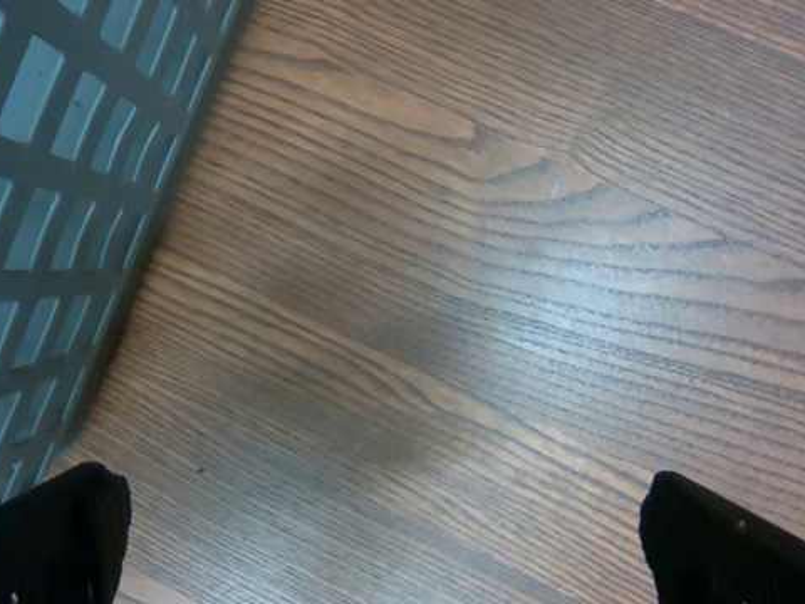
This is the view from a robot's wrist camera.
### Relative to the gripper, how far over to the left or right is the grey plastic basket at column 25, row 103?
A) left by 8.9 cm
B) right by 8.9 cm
A

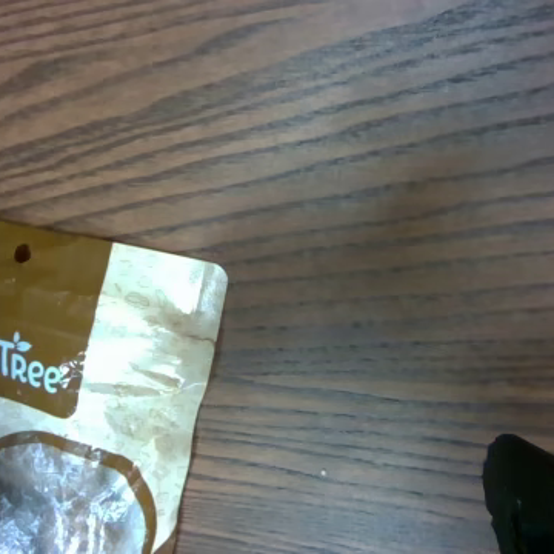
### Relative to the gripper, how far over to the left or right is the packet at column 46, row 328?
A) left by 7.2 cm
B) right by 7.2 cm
A

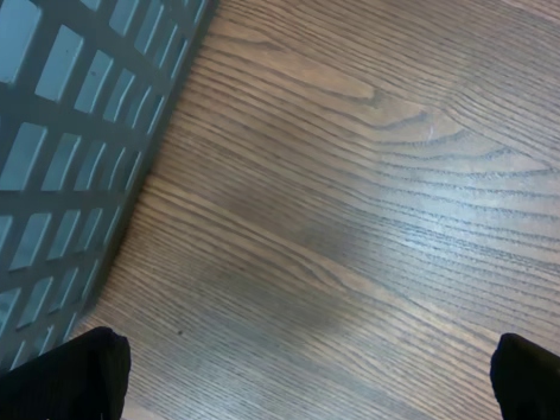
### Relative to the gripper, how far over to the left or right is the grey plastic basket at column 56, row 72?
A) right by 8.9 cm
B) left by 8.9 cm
B

